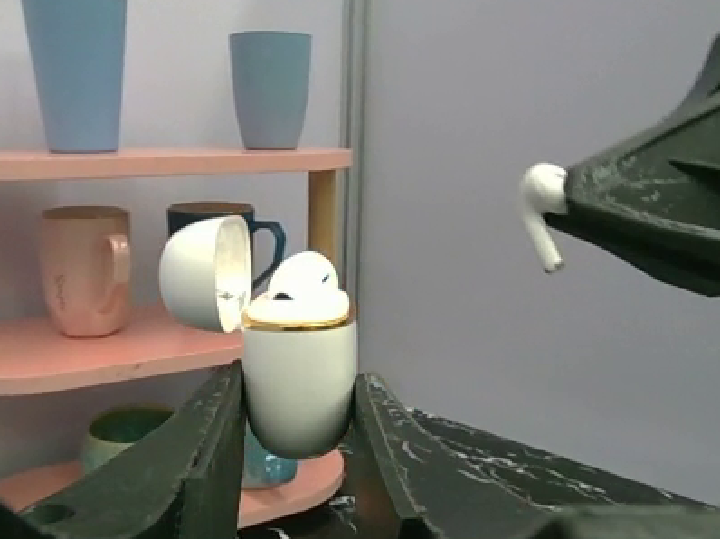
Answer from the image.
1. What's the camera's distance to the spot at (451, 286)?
99.4 centimeters
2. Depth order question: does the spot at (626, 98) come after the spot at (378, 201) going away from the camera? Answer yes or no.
no
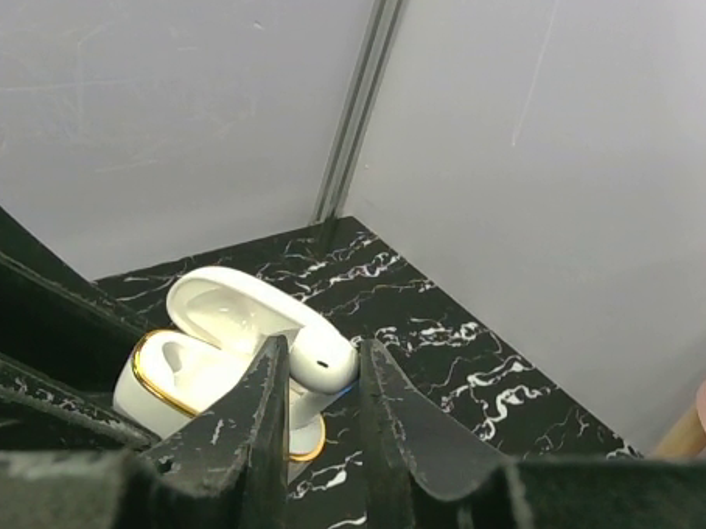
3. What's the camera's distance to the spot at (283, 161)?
84.4 centimeters
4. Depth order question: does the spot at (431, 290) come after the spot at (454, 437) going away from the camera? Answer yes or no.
yes
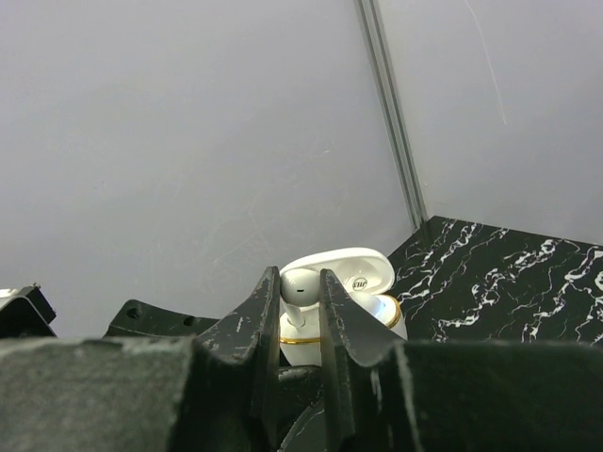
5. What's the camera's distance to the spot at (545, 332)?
54.1 centimeters
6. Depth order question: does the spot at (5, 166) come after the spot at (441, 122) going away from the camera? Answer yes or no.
no
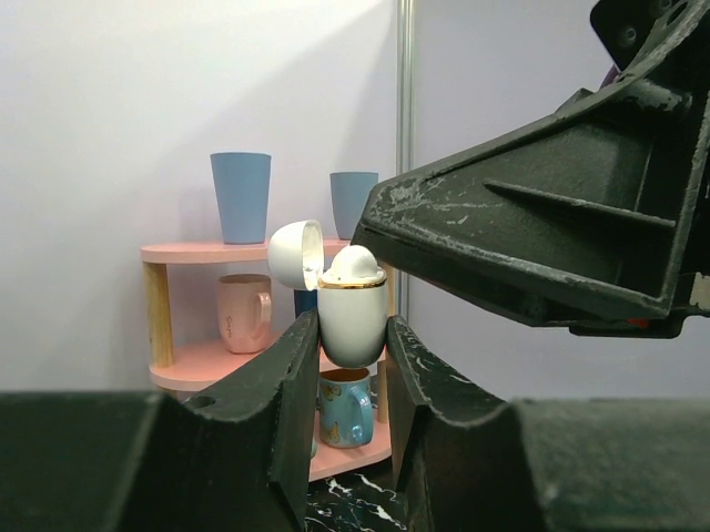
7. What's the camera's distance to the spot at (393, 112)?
102.3 centimeters
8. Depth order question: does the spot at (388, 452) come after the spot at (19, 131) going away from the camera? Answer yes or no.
yes
